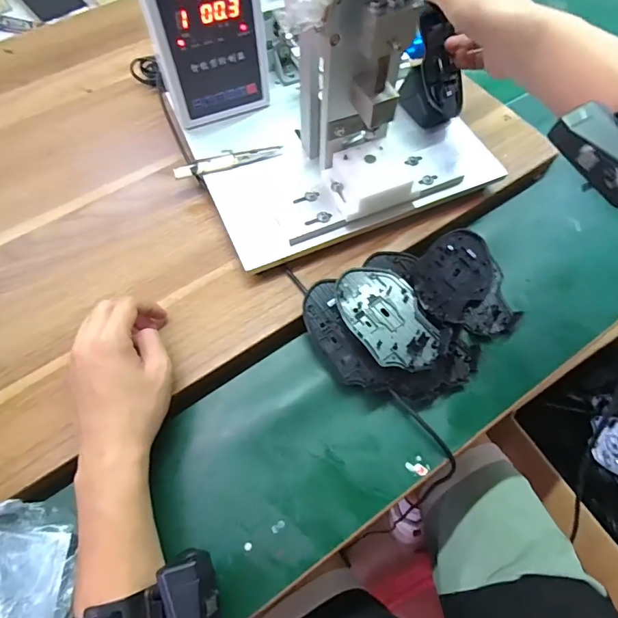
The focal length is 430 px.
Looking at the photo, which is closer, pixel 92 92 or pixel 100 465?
pixel 100 465

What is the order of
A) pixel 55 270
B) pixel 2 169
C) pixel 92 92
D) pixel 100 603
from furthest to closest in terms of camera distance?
pixel 92 92 > pixel 2 169 > pixel 55 270 > pixel 100 603

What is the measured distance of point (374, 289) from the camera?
420 mm

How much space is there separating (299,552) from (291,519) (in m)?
0.03

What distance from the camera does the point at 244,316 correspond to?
16.84 inches

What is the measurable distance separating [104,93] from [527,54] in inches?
19.82

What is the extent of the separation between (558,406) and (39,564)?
817 millimetres

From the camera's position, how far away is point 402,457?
1.292ft

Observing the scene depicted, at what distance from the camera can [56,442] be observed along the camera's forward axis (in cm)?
35.9

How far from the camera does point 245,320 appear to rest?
0.43 metres

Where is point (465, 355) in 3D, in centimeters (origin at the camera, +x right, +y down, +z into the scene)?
(15.2, 4.5, 42.3)

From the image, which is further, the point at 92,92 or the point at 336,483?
the point at 92,92

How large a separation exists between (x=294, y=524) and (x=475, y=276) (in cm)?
29.9

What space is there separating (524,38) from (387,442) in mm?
354

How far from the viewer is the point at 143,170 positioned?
1.735ft

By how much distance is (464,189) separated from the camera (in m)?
0.47

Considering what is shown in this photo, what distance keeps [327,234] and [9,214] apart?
37.4cm

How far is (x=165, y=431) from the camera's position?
396mm

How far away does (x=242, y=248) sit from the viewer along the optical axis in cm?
42.9

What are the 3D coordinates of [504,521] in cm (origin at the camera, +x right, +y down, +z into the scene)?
(22.3, 24.3, 49.7)

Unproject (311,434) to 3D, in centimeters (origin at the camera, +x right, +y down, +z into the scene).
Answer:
(0.2, 11.5, 39.8)

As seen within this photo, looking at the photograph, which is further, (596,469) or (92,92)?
(596,469)

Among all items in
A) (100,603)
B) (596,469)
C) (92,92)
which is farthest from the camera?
(596,469)
